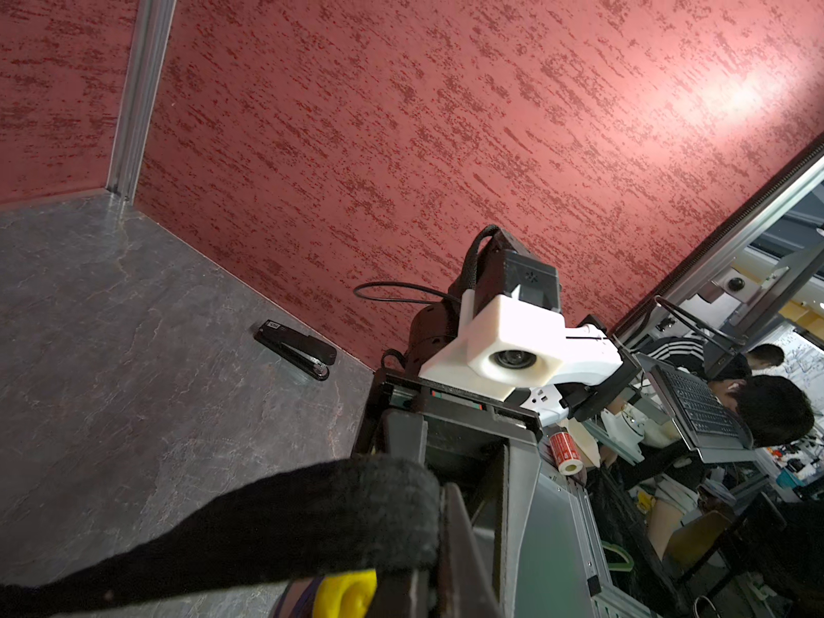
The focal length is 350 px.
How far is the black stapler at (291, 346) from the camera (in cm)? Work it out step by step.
Physical size ≈ 14.5 cm
Opposite edges: (257, 329), (329, 365)
Size in pixels = √((329 - 257)² + (365 - 329)²) = 80 px
Distance from the camera = focal length · physical size / size in pixels = 350 · 14.5 / 80 = 63.4 cm
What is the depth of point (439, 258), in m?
0.715
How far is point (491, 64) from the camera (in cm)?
56.9
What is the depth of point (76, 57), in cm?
53.7
